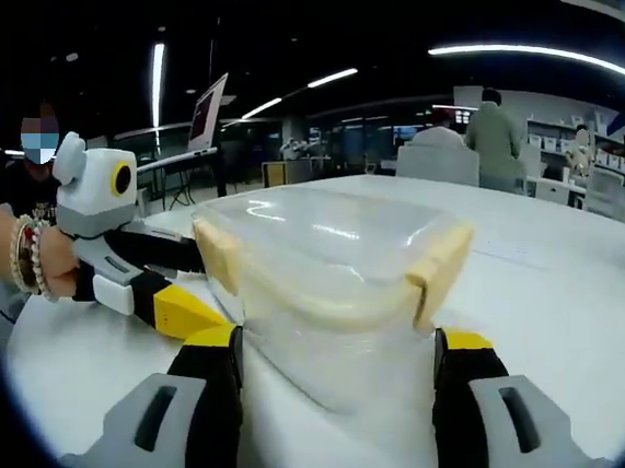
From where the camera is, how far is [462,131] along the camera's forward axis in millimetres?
2336

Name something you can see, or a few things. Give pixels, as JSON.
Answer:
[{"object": "container", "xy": [325, 280]}, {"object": "latches", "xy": [221, 256]}]

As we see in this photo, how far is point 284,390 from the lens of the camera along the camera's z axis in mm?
97

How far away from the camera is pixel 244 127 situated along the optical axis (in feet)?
17.85

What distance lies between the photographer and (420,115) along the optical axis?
4.37 meters

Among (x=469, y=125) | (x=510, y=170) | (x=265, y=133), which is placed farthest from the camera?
(x=265, y=133)

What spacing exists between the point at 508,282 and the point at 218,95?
802mm

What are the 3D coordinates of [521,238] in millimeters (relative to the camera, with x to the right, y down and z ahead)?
(299, 10, 232)

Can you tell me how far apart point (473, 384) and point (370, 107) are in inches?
230.17

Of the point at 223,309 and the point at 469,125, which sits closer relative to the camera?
the point at 223,309

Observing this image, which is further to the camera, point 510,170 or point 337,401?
point 510,170

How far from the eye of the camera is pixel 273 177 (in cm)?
552.5

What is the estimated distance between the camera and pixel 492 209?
1.271 feet

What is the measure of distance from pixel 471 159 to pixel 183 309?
50.88 inches

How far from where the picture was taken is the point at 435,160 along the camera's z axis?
1087 mm

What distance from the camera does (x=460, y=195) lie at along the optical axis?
53.9 cm

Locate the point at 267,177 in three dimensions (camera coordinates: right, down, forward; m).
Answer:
(-1.143, -1.409, 5.638)

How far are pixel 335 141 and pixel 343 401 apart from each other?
596.8 cm
